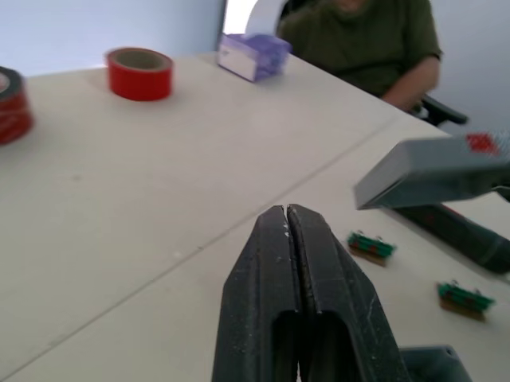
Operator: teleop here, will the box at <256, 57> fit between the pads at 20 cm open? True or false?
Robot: True.
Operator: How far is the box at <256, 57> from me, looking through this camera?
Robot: 61.4 cm.
